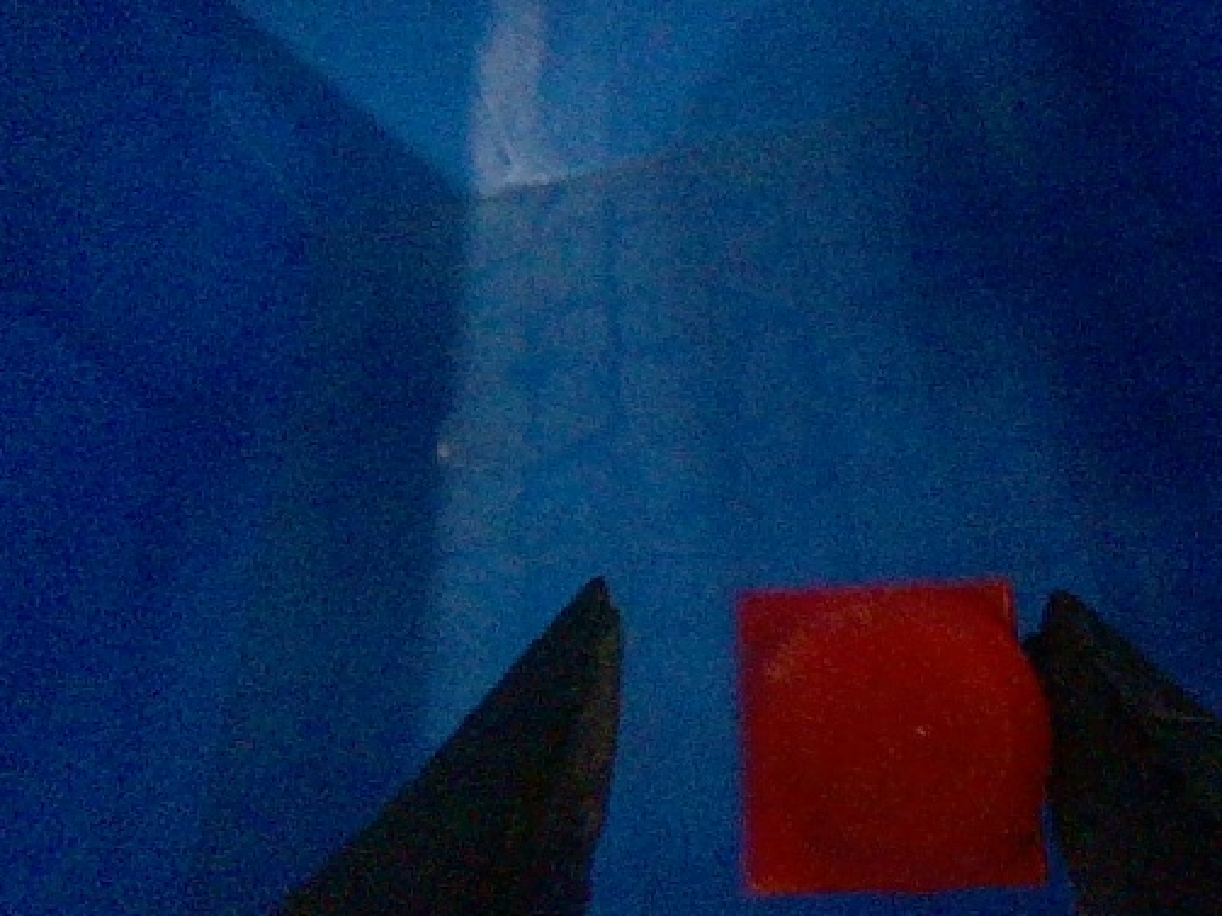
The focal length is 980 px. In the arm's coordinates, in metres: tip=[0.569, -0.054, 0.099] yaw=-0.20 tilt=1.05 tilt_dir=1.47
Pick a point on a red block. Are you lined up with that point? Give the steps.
Red block: pixel (892, 734)
Spot straight below the gripper: (821, 614)
Error right in the picture ≈ 0.007 m
Error up in the picture ≈ -0.014 m
Picture right, in the arm's axes = (cos(yaw), sin(yaw)) = (cos(-0.20), sin(-0.20)) = (0.980, -0.199)
Picture up, in the arm's axes = (-sin(yaw), cos(yaw)) = (0.199, 0.980)
Move = error right × picture right + error up × picture up = 0.007 × (0.980, -0.199) + (-0.014) × (0.199, 0.980) = (0.004, -0.015) m
Goal = tip + move = (0.569, -0.054) + (0.004, -0.015) = (0.573, -0.069) m
Distance to move = √(0.004² + (-0.015)²) = 0.016 m
Lined up (within 0.02 m)? 0.016 < 0.02, so yes
